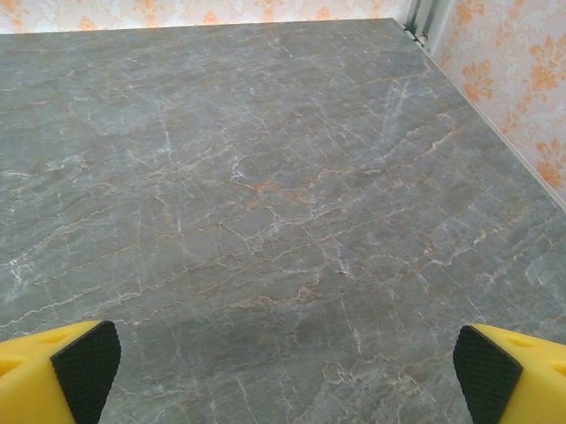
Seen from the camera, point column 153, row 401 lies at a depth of 16 cm.
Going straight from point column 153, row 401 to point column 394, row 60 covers 37 cm.
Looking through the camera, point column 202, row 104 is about 30 cm away.
